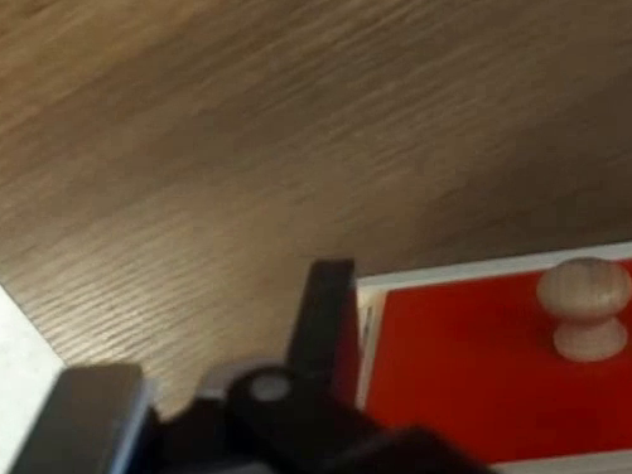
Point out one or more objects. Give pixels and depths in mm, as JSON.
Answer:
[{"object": "knob", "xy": [584, 303], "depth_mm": 217}]

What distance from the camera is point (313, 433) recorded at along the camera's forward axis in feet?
0.350

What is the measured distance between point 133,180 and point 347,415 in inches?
7.73

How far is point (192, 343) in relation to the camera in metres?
0.314

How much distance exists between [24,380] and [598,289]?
3.584ft

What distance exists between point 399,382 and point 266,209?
0.252ft

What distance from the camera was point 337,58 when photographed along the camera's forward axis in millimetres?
263

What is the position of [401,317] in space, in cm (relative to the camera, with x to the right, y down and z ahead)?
(2.5, 2.3, 26.5)

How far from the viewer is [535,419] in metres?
0.209

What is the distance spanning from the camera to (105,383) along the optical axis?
0.382ft

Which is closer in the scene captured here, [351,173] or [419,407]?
[419,407]

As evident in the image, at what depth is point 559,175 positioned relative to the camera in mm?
264

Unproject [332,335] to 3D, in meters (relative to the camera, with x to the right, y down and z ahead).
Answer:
(0.002, 0.014, 0.130)

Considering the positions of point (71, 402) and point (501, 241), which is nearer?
point (71, 402)

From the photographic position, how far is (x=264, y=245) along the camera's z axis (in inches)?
11.54

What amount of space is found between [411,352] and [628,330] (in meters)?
0.058

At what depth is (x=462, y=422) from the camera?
0.216 metres

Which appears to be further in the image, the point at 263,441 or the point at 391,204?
the point at 391,204
